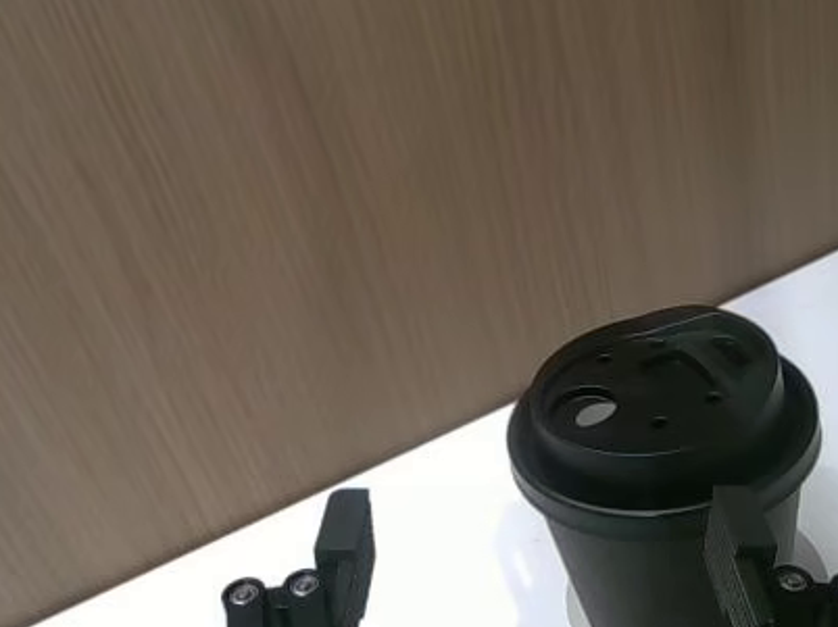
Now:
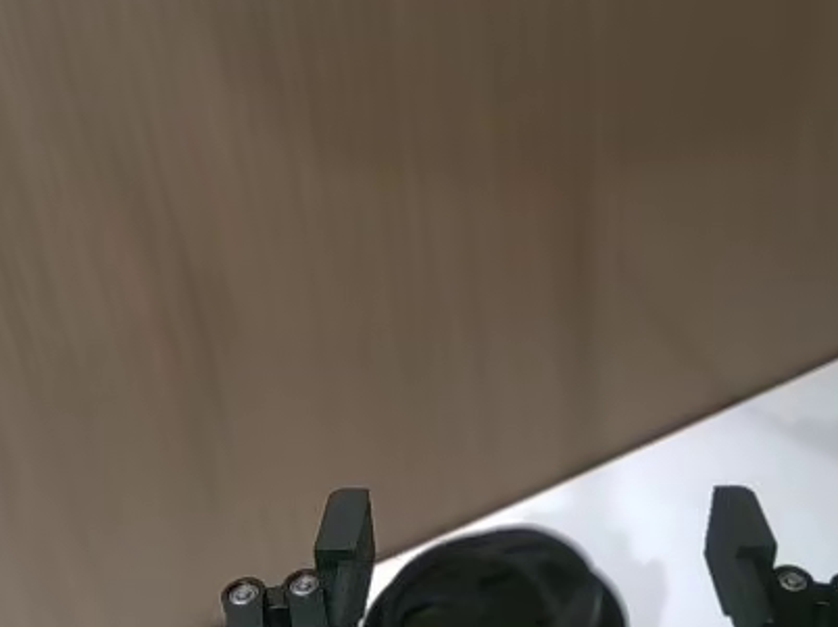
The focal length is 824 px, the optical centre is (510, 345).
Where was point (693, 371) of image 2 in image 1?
out of view
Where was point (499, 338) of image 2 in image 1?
[642, 145]
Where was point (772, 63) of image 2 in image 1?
out of view
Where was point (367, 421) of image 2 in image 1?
[505, 244]
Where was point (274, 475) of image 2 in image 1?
[411, 306]
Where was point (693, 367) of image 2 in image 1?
out of view
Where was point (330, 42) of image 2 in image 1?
out of view
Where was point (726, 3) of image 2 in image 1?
out of view
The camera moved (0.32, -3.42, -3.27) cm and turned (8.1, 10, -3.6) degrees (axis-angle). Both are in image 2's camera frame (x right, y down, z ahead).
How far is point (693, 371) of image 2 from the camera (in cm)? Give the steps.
Same point in image 1: out of view, so can't triangulate
Estimated depth ≈ 54.8 cm
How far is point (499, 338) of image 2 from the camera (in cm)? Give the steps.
Same point in image 1: (642, 145)
Lens distortion: small
Corrected for the turn = (642, 145) rotated by (-8.1, -10, 3.6) degrees = (504, 271)
Shift in y = 271 − 338 = -67 px
Pixels from centre = 271 − 345 = -74 px
Depth = (focal length × move down − pixels from centre × move ahead) / shift = (824 × (-3.42) − (-74) × (-3.27)) / (-67) = (-2818.08 − 241.98) / (-67) = -3060.06 / (-67) = 45.7 cm
